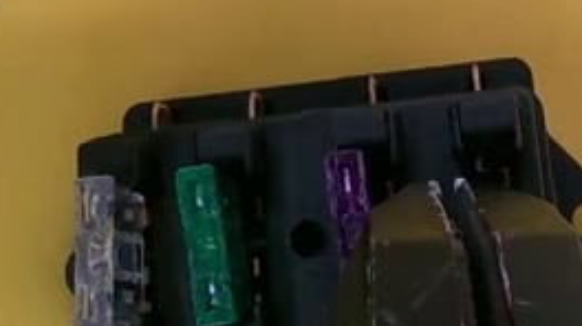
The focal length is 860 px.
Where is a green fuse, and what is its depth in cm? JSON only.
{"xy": [208, 210], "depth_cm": 12.6}
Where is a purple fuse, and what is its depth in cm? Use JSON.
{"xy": [345, 170], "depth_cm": 12.8}
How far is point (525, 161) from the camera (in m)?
0.126
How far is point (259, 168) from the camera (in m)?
0.132
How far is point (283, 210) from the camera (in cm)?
13.0
